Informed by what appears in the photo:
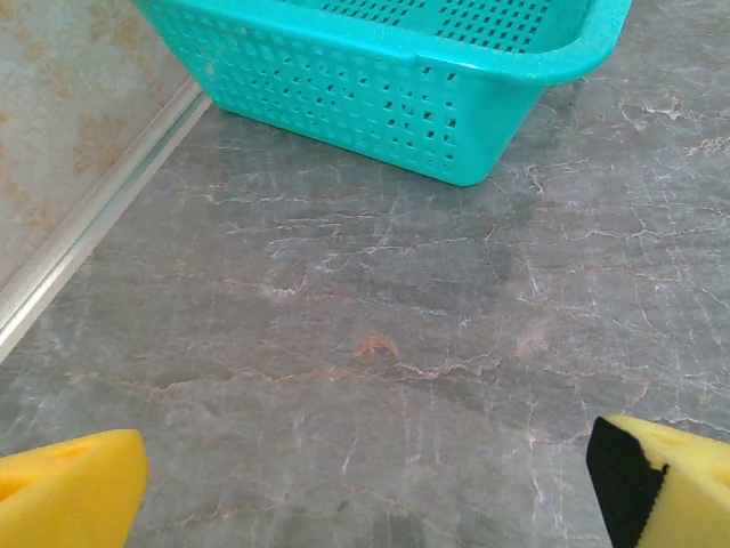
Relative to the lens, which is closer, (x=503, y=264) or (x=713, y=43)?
(x=503, y=264)

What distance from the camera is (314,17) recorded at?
0.175 metres

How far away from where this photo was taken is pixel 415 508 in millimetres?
179

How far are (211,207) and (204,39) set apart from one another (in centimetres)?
8.9

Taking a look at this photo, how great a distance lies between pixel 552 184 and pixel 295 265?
0.155m

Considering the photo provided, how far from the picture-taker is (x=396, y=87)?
19.9 cm

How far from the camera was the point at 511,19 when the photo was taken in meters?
0.339

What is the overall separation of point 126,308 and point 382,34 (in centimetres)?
18.2

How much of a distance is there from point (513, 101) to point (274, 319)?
5.83 inches

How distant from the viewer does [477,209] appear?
25.4cm

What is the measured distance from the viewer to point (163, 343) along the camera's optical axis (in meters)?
0.222

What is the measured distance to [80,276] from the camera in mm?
246

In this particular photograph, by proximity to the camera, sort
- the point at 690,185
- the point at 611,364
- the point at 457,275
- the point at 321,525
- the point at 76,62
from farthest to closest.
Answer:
the point at 76,62, the point at 690,185, the point at 457,275, the point at 611,364, the point at 321,525

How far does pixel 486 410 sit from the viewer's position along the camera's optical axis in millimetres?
197

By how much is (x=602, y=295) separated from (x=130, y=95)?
36.2 cm

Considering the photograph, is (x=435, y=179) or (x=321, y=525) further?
(x=435, y=179)

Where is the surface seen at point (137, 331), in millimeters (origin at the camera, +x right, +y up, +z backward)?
(-113, -29, -227)

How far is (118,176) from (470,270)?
0.234 metres

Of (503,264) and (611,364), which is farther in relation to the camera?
(503,264)

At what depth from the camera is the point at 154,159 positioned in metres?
0.292

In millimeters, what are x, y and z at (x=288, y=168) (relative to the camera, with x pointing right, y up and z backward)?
(-44, 66, -278)

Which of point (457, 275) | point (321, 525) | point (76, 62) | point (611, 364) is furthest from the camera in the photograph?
point (76, 62)

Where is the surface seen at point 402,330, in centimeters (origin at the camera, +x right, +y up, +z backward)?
(2.1, -2.7, -21.9)
